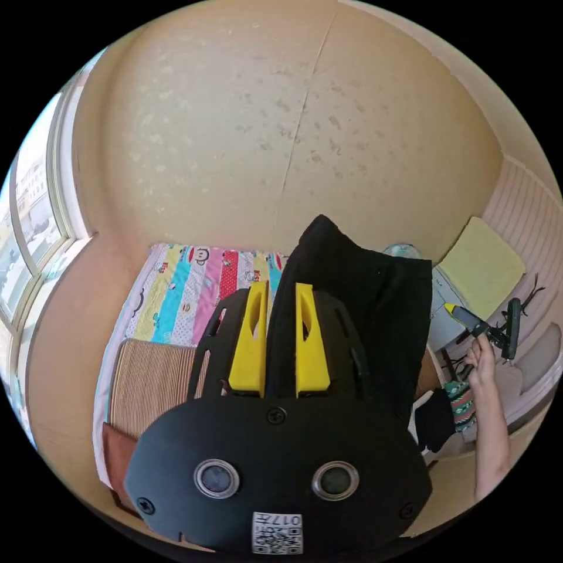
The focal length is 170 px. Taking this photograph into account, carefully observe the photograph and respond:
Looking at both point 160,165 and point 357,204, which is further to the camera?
point 357,204

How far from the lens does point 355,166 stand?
1008 mm

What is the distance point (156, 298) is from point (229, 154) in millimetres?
1113

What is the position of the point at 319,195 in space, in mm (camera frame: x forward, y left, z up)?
(1167, -288, 718)

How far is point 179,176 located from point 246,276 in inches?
37.05

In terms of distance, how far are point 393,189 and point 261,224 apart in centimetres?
121.8

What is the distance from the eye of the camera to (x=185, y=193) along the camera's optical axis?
1.015 meters

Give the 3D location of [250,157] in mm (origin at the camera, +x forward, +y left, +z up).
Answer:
(931, 228, 902)

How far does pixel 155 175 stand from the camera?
862 mm

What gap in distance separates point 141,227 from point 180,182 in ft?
1.918

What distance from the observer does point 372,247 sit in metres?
1.527

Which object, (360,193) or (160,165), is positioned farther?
(360,193)

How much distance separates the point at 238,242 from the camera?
1.358 metres

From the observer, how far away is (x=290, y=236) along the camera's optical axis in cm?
137.6

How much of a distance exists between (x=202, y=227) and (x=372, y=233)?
155.1 cm

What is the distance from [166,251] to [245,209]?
0.785 m

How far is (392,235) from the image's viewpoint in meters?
1.444

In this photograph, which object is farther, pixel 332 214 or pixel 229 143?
pixel 332 214

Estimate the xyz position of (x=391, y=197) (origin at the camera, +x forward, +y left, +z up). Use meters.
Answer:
(1.177, -0.978, 0.804)

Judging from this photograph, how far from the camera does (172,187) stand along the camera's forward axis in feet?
3.149

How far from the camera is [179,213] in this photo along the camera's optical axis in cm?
110.9
